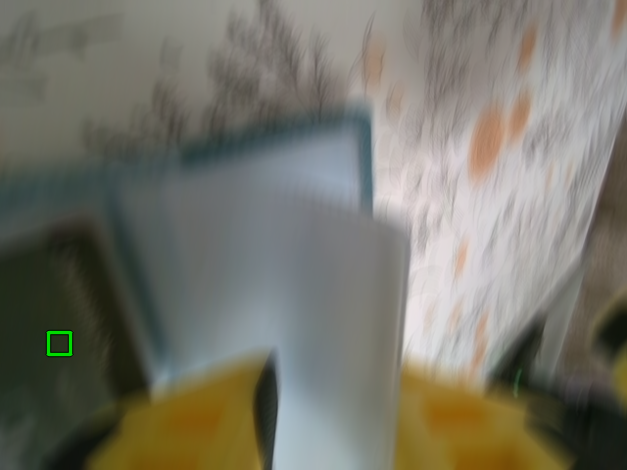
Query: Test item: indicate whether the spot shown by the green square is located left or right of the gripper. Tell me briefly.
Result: My answer: left.
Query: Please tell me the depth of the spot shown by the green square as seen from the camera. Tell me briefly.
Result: 7.2 centimetres from the camera.
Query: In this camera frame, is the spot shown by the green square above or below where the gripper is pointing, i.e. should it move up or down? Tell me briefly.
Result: Up, as the camera sees it.
